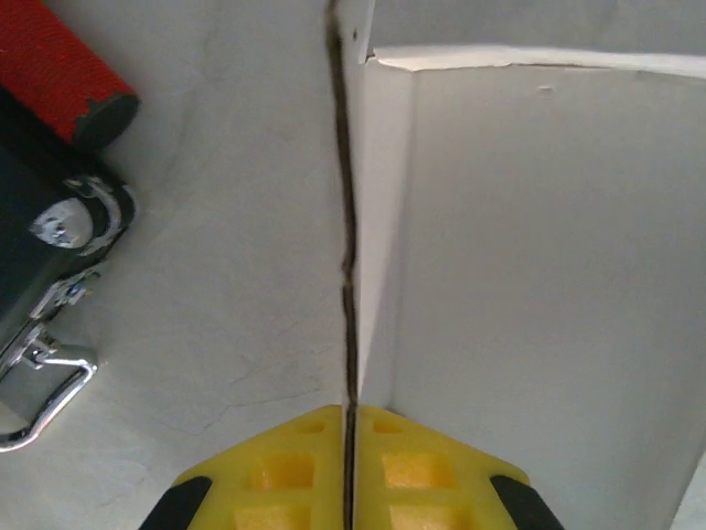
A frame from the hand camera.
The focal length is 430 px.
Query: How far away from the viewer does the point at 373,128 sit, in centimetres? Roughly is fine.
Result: 21 centimetres
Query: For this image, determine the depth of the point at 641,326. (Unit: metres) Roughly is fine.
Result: 0.23 metres
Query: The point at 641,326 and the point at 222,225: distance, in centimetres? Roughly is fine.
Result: 23 centimetres
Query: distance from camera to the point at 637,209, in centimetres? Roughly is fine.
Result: 21 centimetres
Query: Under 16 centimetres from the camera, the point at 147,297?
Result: nope
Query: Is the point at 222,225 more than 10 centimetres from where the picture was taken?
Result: yep
